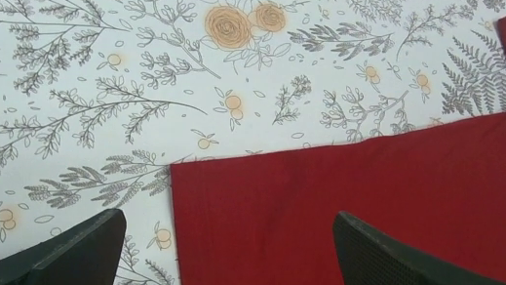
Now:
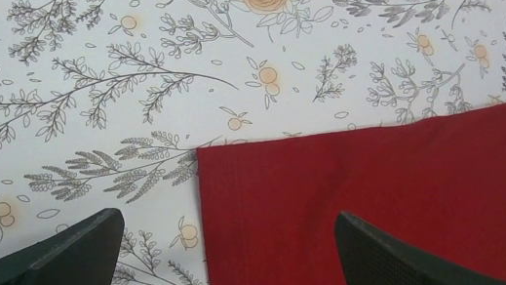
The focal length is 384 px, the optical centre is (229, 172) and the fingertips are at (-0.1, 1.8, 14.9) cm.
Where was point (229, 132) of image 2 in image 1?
[199, 150]
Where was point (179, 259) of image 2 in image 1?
[155, 258]
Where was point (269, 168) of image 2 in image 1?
[233, 181]
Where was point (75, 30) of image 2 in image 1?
[69, 66]
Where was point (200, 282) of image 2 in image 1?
[172, 278]
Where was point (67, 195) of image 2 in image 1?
[60, 204]
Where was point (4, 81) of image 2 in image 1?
[9, 109]
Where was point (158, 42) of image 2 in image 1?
[139, 75]
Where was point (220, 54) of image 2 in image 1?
[192, 84]
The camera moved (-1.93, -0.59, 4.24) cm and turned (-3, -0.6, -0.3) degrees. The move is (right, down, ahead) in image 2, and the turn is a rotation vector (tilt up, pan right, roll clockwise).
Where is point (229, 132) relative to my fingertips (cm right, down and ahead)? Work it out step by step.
Match in image 1: (199, 150)
Lens distortion: small
Without the rotation = (199, 150) rotated by (3, 0.6, 0.3) degrees = (203, 130)
Disparity in x = 203 - 229 = -26 px
Pixels from centre = 203 - 229 = -26 px
Depth = (focal length * move right - pixels from centre * move ahead) / disparity = (384 * (-1.93) - (-26) * 4.24) / (-26) = (-741.12 - (-110.24)) / (-26) = -630.88 / (-26) = 24.3 cm
Right of the camera = (x - centre x) * depth / focal length = (229 - 229) * 24.3 / 384 = 0.0 cm
Down from the camera = (y - centre y) * depth / focal length = (132 - 172) * 24.3 / 384 = -2.5 cm
From the fingertips = (right, down, depth) - fingertips = (0.0, -2.5, 24.3) - (-0.1, 1.8, 14.9) = (0.1, -4.3, 9.4) cm
Would the fingertips close on that exact spot? no
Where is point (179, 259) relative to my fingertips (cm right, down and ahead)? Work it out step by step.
Match in image 1: (155, 258)
Lens distortion: small
Without the rotation = (155, 258) rotated by (3, 0.6, 0.3) degrees = (160, 237)
Disparity in y = 237 - 259 = -22 px
Pixels from centre = 237 - 172 = 65 px
Depth = (focal length * move down - pixels from centre * move ahead) / disparity = (384 * (-0.59) - 65 * 4.24) / (-22) = (-226.56 - 275.6) / (-22) = -502.16 / (-22) = 22.8 cm
Right of the camera = (x - centre x) * depth / focal length = (179 - 229) * 22.8 / 384 = -3.0 cm
Down from the camera = (y - centre y) * depth / focal length = (259 - 172) * 22.8 / 384 = 5.2 cm
From the fingertips = (right, down, depth) - fingertips = (-3.0, 5.2, 22.8) - (-0.1, 1.8, 14.9) = (-2.9, 3.4, 7.9) cm
Would the fingertips close on that exact spot? no
